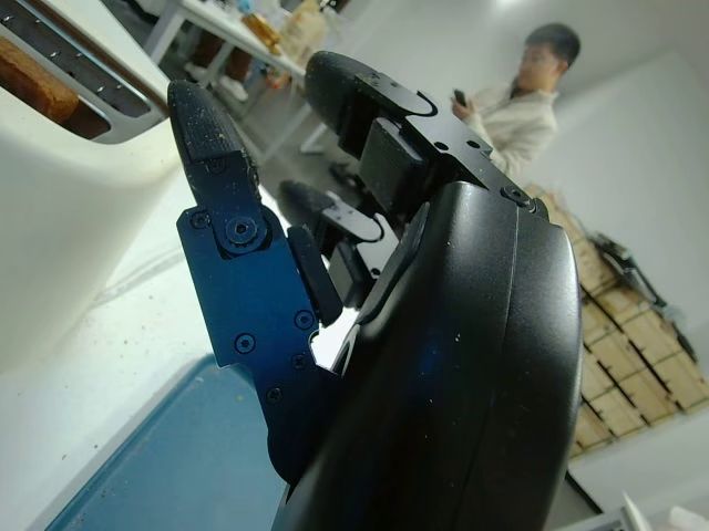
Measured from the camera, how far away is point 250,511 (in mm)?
233

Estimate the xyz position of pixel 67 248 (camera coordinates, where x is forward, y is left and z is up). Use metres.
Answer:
(0.138, 0.116, 0.005)

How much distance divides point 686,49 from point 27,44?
377.6 centimetres

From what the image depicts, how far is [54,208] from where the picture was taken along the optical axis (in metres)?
0.121

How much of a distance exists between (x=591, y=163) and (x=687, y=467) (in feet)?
8.108

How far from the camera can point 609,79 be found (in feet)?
8.352

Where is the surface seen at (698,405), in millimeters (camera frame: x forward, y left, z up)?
(2385, -2674, -1095)

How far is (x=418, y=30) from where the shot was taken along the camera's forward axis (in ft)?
9.626

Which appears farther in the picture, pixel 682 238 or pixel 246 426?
pixel 682 238

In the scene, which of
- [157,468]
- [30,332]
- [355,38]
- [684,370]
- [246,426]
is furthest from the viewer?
[355,38]

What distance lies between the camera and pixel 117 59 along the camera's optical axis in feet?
0.597

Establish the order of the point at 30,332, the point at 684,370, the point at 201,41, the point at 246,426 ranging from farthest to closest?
1. the point at 684,370
2. the point at 201,41
3. the point at 246,426
4. the point at 30,332

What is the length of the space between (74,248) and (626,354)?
11.217ft

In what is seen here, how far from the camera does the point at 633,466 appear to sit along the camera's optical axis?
254.6 cm

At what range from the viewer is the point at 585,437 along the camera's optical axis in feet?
8.755

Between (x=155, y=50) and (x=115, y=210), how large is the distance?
3.419ft

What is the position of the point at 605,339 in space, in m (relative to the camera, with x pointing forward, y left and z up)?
(2.589, -2.065, -0.623)

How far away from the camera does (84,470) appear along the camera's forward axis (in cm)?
18.5

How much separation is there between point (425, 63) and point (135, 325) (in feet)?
11.090

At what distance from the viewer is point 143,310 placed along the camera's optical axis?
0.272 meters

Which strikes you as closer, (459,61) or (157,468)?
(157,468)

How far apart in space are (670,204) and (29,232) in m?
3.580

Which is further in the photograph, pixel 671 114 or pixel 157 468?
pixel 671 114
